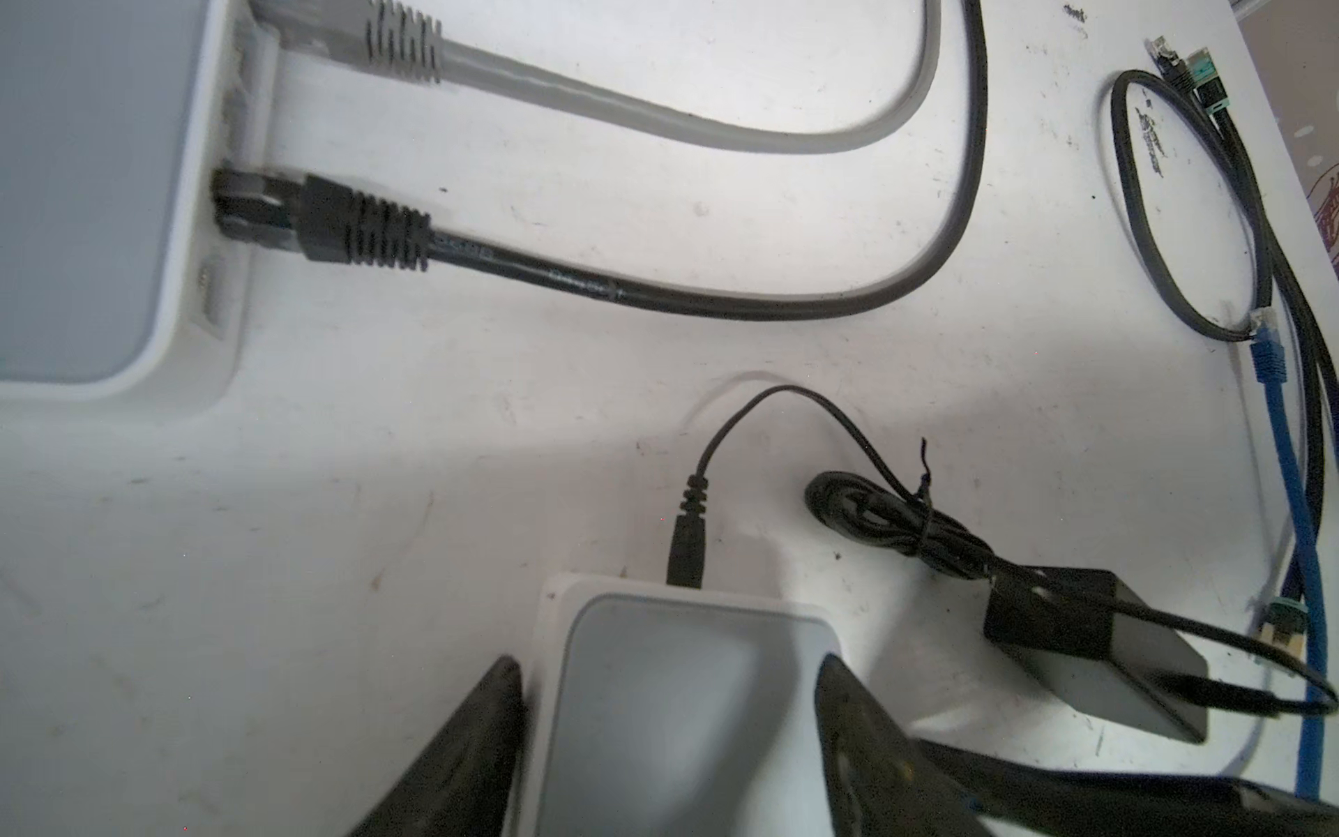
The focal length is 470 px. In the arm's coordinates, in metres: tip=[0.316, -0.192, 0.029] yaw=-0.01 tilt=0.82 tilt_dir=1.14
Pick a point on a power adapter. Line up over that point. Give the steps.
Power adapter: at (1109, 660)
Going straight down, the gripper lands at: (662, 680)
Gap right in the image ≈ 0.123 m
Gap up in the image ≈ -0.005 m, ignoring height (the point only appears above the landing spot because of the viewpoint)
Image right, in the arm's axes = (cos(yaw), sin(yaw)) = (cos(-0.01), sin(-0.01)) = (1.000, -0.010)
Image up, in the arm's axes = (-sin(yaw), cos(yaw)) = (0.010, 1.000)
Move = gap right × image right + gap up × image up = 0.123 × (1.000, -0.010) + (-0.005) × (0.010, 1.000) = (0.123, -0.006) m
Target = tip + move = (0.316, -0.192) + (0.123, -0.006) = (0.439, -0.198) m
Length of the move = √(0.123² + (-0.006)²) = 0.123 m
Lined up already (within 0.02 m)? 0.123 ≥ 0.02, so no
